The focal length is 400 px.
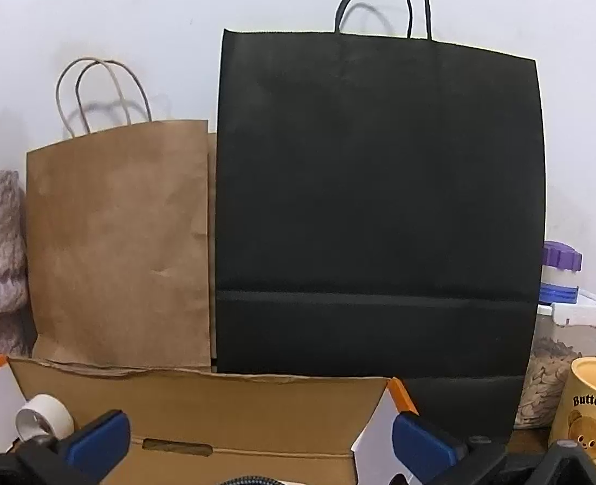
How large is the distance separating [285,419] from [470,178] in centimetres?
22.2

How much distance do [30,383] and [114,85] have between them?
0.312 meters

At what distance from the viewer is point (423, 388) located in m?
0.288

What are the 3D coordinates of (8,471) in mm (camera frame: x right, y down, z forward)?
(-63, 47, 60)

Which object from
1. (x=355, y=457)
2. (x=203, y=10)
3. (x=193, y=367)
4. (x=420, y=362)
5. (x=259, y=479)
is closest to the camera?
(x=259, y=479)

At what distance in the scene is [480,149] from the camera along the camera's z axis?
27.5cm

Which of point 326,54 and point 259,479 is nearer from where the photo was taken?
point 259,479

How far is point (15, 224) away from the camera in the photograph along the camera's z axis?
343 mm

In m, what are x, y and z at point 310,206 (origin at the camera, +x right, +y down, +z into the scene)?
(0.009, -0.025, 0.283)

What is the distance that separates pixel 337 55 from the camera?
27.8cm

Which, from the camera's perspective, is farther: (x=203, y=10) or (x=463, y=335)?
(x=203, y=10)

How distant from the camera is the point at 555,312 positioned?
28.2 cm

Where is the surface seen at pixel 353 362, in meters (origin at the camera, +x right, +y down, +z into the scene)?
(0.042, 0.088, 0.288)

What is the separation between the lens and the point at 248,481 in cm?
18.5

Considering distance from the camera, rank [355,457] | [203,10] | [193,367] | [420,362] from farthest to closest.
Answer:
[203,10], [193,367], [420,362], [355,457]

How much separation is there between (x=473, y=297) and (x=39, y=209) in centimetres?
40.5

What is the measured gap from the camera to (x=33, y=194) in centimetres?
35.1

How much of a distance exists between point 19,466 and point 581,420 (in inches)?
13.68

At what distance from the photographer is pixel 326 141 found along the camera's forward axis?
0.921 feet

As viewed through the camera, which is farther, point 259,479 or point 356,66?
point 356,66

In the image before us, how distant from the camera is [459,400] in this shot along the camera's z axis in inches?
11.33

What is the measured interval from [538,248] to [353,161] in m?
0.159

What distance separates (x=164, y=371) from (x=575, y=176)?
0.477 m
